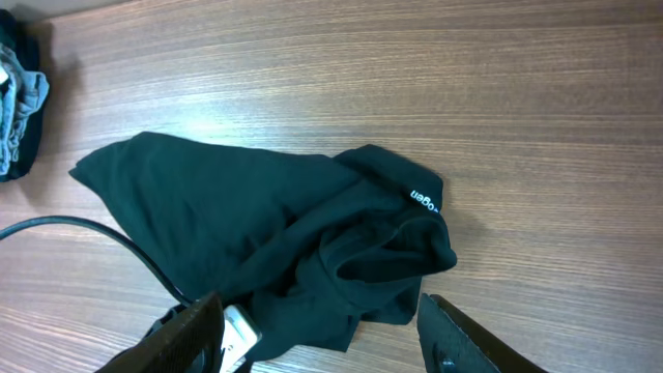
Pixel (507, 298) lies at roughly 32.8 centimeters from the camera.
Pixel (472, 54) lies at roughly 36.2 centimeters from the camera.
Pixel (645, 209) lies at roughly 30.1 centimeters from the camera.
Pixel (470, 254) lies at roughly 34.2 centimeters from the camera.
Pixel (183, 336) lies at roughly 6.8 centimeters from the camera.
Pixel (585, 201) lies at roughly 31.6 centimeters from the camera.
